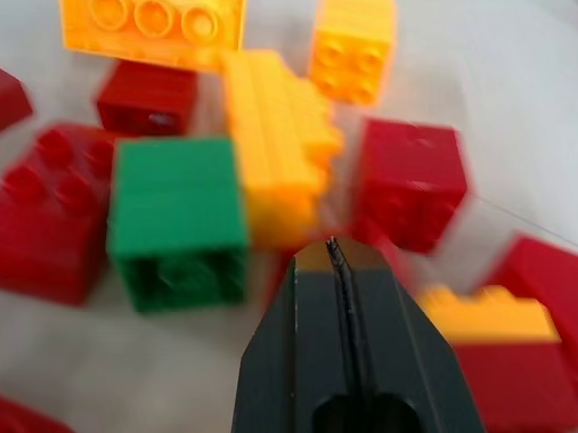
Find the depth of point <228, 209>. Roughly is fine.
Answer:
0.10 m.
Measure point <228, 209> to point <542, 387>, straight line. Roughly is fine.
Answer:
0.08 m.
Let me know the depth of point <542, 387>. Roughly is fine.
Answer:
0.09 m.
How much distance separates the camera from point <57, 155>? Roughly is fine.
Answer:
0.12 m.
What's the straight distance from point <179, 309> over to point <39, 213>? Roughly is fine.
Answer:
0.04 m.
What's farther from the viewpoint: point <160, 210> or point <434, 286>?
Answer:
Point <434, 286>.
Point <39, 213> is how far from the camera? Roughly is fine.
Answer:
0.11 m.
